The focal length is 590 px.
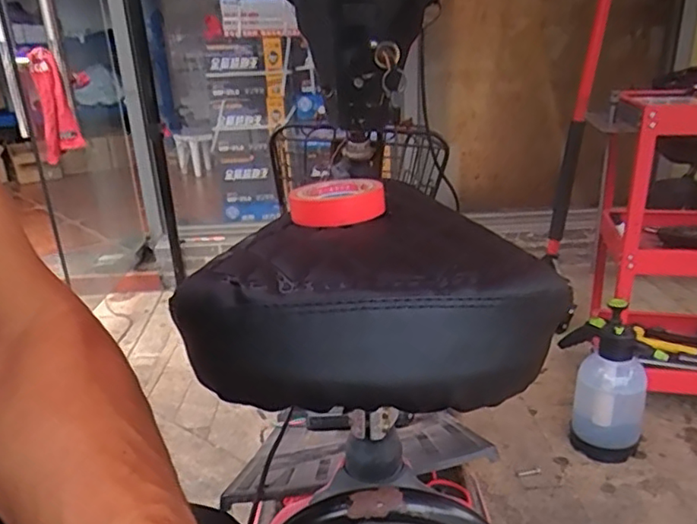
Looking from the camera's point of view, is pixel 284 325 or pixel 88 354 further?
pixel 88 354

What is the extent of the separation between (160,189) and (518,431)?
1389 mm

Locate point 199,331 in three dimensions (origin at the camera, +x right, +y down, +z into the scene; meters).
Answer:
(-0.072, 0.034, 0.290)

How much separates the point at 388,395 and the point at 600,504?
3.468 ft

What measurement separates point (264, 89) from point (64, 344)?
5.836 ft

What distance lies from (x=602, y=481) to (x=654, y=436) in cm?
23.1

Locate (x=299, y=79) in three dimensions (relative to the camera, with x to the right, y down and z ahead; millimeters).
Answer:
(-157, -584, 1974)

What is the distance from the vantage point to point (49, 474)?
0.854ft

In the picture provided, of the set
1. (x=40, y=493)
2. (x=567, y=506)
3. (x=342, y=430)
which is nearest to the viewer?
(x=40, y=493)

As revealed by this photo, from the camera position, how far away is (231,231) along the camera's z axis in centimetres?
213.6

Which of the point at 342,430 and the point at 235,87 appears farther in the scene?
the point at 235,87

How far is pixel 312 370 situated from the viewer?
26.0 cm

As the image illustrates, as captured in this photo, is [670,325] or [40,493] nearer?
[40,493]

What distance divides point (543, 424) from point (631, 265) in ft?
1.371

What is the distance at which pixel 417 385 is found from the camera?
258 mm

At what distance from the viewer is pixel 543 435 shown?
132.0cm

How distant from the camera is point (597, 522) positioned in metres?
1.065

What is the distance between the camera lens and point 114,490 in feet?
0.820

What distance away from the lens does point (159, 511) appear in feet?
0.817

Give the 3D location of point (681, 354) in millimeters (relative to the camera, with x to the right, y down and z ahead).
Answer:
(869, 243, 1502)

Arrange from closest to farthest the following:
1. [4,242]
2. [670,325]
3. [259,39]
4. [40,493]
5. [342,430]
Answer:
[40,493], [4,242], [342,430], [670,325], [259,39]

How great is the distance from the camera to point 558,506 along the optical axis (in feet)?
3.638

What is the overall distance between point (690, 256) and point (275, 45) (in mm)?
1334
